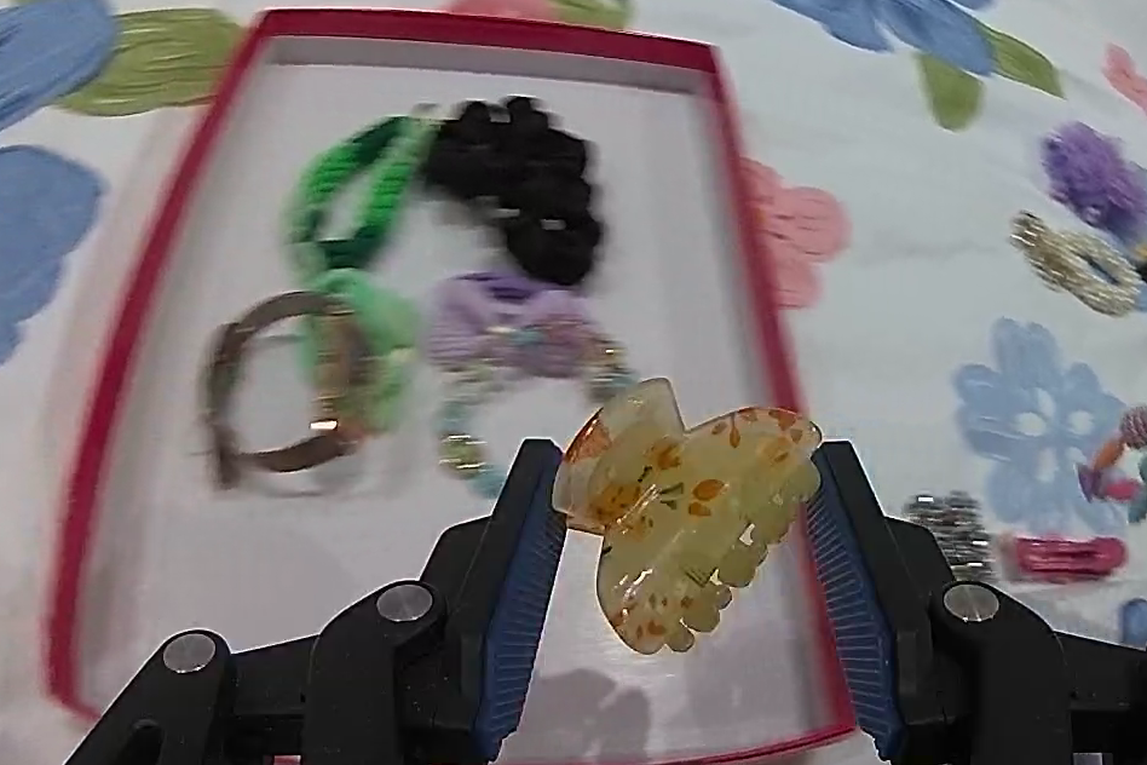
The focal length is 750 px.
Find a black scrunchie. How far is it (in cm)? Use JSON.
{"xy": [501, 156], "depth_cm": 26.9}
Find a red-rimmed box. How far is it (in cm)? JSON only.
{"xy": [159, 556], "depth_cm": 16.3}
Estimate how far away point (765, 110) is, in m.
0.35
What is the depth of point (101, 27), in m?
0.25
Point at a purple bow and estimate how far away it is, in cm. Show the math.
Location: (488, 315)
Edges: (431, 313), (601, 333)
Size in pixels = sqrt((601 - 431)**2 + (333 - 313)**2) = 171 px
Physical size ~ 5.7 cm
Depth = focal length * physical size / size in pixels = 750 * 5.7 / 171 = 25.0 cm
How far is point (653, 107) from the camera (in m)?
0.34
